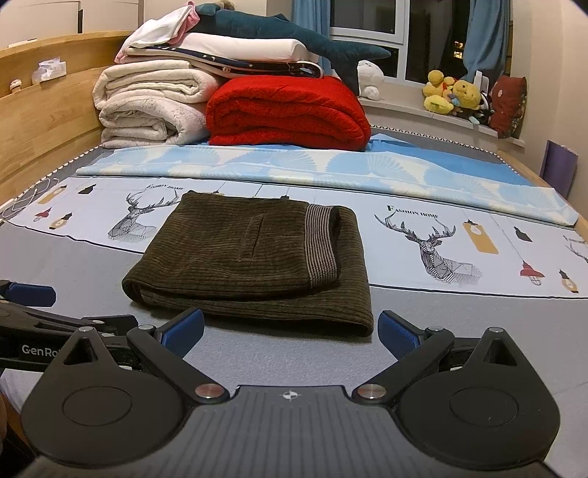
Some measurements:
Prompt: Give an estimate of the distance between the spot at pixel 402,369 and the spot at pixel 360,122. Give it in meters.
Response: Roughly 0.901 meters.

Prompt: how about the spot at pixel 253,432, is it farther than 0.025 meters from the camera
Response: Yes.

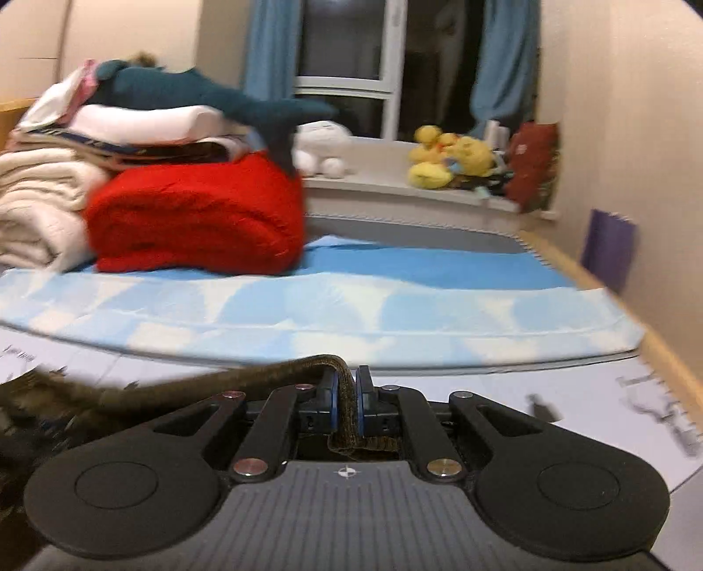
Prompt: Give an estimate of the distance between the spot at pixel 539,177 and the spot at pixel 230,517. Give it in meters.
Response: Roughly 1.357 meters.

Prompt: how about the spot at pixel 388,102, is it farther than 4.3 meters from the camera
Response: No.

